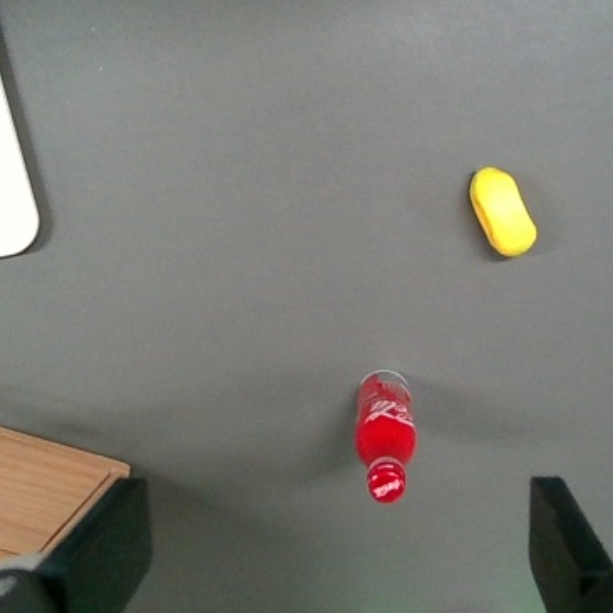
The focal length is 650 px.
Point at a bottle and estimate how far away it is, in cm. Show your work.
Position in the image: (386, 436)
Edge pixels: (355, 437), (414, 437)
Apparent size = 414 − 355 = 59 px
Real size ≈ 5.0 cm
Distance from the camera = focal length × real size / apparent size = 650 × 5.0 / 59 = 55.1 cm
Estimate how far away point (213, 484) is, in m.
0.674
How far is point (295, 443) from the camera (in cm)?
66.8
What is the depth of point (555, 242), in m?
0.637
